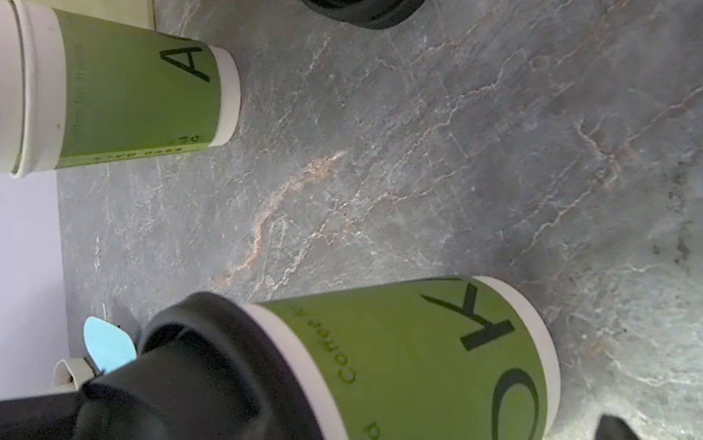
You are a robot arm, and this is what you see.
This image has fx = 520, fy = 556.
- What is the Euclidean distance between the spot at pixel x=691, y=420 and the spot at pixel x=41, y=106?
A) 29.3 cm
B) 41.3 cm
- A
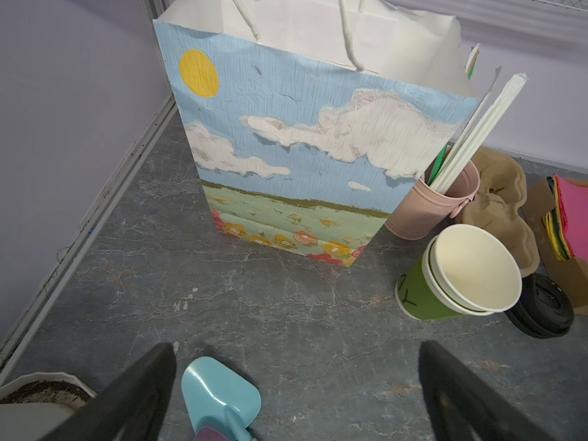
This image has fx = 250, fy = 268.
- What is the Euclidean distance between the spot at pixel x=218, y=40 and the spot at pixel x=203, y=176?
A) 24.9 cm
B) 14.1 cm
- B
